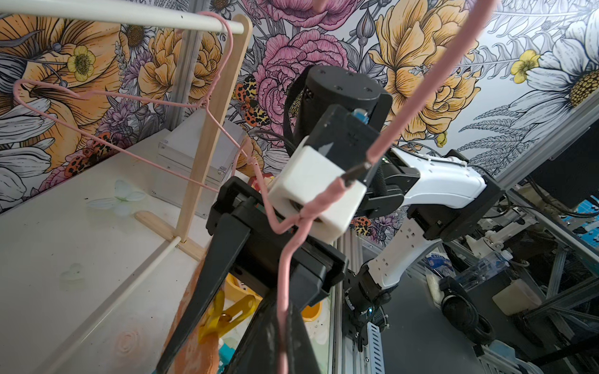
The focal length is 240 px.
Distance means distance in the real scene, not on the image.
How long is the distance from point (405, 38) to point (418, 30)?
0.109 ft

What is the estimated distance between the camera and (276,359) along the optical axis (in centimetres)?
6.5

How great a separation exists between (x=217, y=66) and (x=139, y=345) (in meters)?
0.72

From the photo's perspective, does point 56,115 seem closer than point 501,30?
Yes

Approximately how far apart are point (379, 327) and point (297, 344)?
721 mm

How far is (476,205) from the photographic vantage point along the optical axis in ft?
1.32

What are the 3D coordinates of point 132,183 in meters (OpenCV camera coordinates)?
(-0.437, -0.008, 0.601)

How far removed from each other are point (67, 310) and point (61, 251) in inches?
4.37

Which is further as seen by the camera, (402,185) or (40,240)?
(40,240)

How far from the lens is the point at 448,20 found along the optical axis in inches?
24.37

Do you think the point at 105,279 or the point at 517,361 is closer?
the point at 105,279

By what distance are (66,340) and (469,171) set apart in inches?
26.53

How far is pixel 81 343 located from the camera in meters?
0.35

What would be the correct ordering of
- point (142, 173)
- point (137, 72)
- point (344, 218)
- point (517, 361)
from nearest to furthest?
point (344, 218) → point (137, 72) → point (142, 173) → point (517, 361)

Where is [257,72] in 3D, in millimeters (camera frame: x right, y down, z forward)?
(-135, -337, 746)

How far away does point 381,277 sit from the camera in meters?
0.58

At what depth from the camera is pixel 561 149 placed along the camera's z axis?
704mm

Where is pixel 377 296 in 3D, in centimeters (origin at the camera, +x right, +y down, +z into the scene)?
(19.1, 25.2, 60.2)

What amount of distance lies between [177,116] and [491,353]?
130.8 centimetres

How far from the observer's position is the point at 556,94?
663 millimetres

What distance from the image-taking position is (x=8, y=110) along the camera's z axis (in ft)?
1.18

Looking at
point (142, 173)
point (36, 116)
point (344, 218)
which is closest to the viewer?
point (344, 218)

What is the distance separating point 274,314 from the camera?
83 mm
